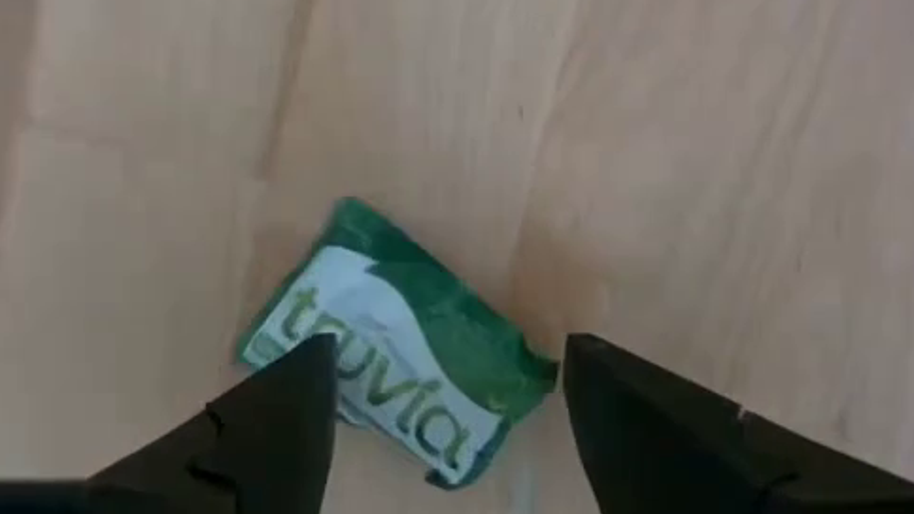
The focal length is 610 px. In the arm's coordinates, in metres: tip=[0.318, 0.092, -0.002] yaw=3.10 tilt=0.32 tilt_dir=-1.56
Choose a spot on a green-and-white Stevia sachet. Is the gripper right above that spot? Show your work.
Green-and-white Stevia sachet: pixel (444, 378)
Spot straight below the gripper: (449, 356)
Gap right in the image ≈ -0.001 m
Gap up in the image ≈ -0.003 m
Image right, in the arm's axes = (cos(yaw), sin(yaw)) = (cos(3.10), sin(3.10)) = (-0.999, 0.042)
Image up, in the arm's axes = (-sin(yaw), cos(yaw)) = (-0.042, -0.999)
Move = gap right * image right + gap up * image up = -0.001 * (-0.999, 0.042) + (-0.003) * (-0.042, -0.999) = (0.001, 0.003) m
New position = tip + move = (0.318, 0.092) + (0.001, 0.003) = (0.319, 0.095) m
Distance to move = sqrt(0.001^2 + 0.003^2) = 0.003 m
Lined up (within 0.02 m)? 0.003 < 0.02, so yes
